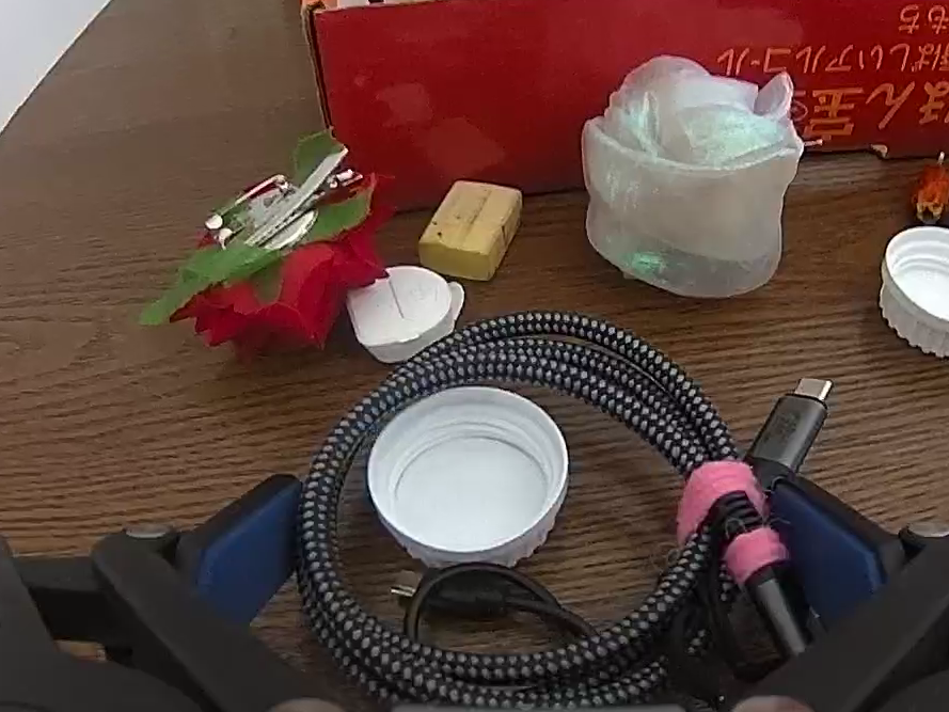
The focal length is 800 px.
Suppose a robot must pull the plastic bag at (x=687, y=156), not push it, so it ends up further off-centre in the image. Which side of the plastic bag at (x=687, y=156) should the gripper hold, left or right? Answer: right
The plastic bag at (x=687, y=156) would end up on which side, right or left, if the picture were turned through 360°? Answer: right
